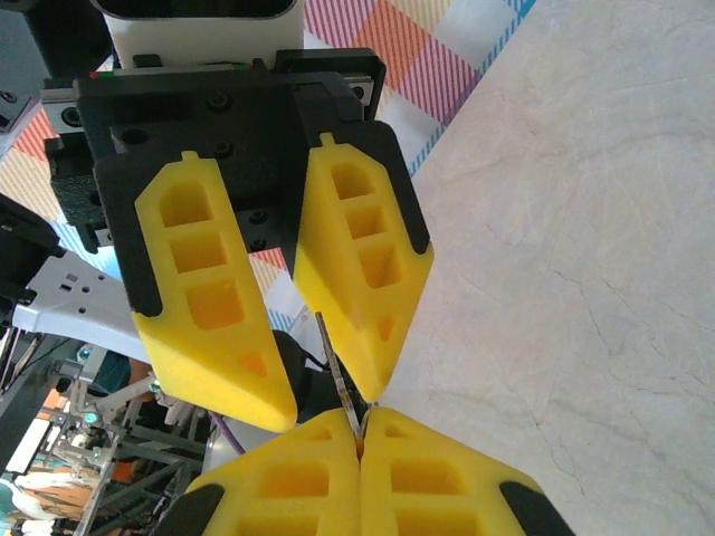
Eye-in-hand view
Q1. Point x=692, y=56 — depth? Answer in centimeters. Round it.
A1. Somewhere near 31 cm.

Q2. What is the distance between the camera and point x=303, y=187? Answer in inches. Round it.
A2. 5 in, roughly.

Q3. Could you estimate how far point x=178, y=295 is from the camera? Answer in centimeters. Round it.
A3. That's 9 cm.

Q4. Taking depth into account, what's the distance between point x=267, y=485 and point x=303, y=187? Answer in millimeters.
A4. Looks like 80 mm.

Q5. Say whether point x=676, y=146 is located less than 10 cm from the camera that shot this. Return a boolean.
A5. False

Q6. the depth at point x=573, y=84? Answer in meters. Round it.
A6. 0.41 m, roughly.

